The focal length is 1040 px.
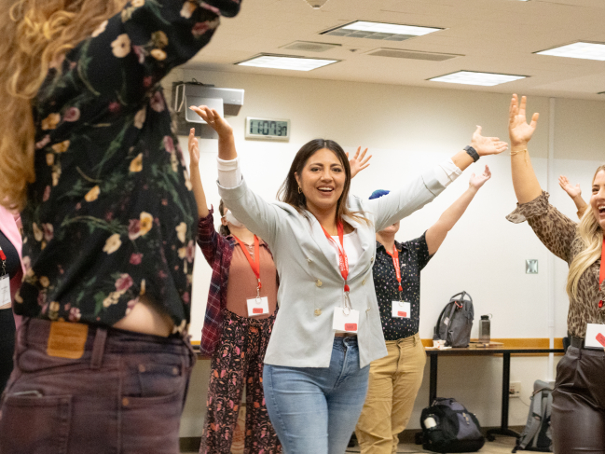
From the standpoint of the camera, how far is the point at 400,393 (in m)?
6.18

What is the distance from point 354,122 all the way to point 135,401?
9.04m

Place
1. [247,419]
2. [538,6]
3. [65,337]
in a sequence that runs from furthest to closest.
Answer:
1. [538,6]
2. [247,419]
3. [65,337]

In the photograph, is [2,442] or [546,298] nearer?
[2,442]

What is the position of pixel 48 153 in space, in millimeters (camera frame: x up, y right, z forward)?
(101, -350, 1416)

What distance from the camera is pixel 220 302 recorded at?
620 cm

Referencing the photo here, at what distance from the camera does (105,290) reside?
138 centimetres

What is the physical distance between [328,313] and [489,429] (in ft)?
23.4

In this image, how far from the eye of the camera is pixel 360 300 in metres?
4.04

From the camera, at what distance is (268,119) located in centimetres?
996

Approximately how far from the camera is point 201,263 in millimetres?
9622

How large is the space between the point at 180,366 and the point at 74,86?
0.41 metres

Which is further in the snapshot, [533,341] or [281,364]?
[533,341]

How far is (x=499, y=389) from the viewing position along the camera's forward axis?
10702 mm

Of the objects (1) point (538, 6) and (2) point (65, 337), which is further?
(1) point (538, 6)

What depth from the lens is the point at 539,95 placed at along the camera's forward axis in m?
11.1

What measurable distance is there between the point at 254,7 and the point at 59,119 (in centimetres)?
616

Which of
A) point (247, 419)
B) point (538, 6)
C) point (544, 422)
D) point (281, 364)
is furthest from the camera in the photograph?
point (544, 422)

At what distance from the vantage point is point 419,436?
9739mm

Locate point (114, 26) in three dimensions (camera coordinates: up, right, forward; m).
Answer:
(0.26, -0.25, 1.34)

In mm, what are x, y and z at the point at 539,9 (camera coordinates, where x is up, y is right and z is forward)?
(1520, 1655, 7300)

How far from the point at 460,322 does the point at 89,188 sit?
9.04 metres

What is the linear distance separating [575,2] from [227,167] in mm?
4321
